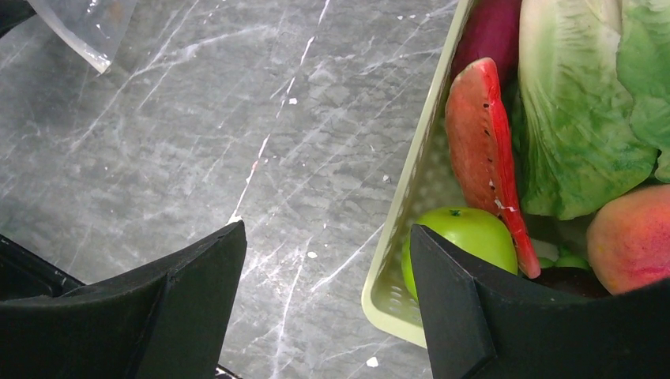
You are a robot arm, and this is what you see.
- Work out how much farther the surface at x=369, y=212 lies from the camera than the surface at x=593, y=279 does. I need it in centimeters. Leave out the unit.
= 7.9
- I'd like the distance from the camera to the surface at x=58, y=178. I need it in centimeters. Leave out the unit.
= 36.0
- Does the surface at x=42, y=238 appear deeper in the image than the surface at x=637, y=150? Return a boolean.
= true
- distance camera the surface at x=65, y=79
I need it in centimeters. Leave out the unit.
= 36.4
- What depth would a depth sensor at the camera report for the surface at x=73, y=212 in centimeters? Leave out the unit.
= 35.5
